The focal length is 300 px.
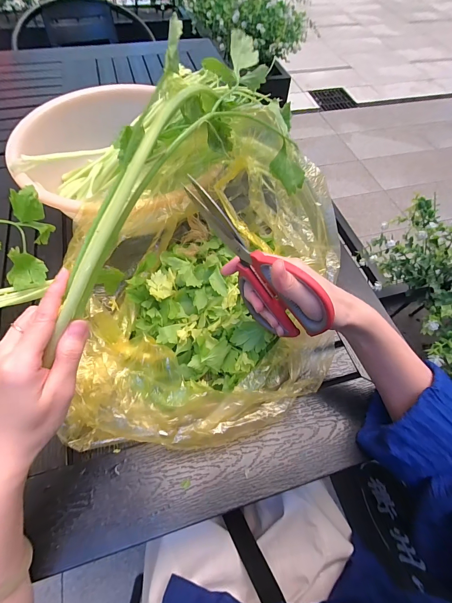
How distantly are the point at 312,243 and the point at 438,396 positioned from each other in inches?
7.82

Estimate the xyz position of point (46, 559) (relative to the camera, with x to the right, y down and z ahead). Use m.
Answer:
(-0.167, 0.240, 0.278)

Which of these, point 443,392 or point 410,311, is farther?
point 410,311

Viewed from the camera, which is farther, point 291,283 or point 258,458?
point 258,458

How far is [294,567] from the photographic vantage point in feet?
1.469

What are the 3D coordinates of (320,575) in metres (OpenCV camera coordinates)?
(0.138, 0.402, 0.439)

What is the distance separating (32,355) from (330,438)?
1.041ft

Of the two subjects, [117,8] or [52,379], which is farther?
[117,8]

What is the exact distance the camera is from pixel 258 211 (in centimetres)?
42.3

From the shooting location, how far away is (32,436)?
0.223 m

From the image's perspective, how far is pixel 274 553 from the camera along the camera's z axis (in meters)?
0.462

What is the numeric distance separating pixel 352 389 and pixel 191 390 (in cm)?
20.6

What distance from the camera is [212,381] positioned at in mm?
360

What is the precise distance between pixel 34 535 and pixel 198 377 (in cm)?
21.0

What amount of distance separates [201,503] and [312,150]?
6.574ft

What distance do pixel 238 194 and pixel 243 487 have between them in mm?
382

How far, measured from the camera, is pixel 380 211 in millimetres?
1677

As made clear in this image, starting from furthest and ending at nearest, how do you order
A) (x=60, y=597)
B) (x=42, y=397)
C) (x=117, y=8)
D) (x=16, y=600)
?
1. (x=117, y=8)
2. (x=60, y=597)
3. (x=16, y=600)
4. (x=42, y=397)

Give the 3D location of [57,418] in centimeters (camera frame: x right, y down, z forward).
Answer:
(-13.0, 9.1, 23.2)

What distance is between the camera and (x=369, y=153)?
1.887 meters

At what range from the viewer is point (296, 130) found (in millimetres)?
2079

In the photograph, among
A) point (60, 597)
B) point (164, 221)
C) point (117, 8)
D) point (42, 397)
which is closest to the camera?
point (42, 397)

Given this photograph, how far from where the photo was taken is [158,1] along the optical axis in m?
1.350
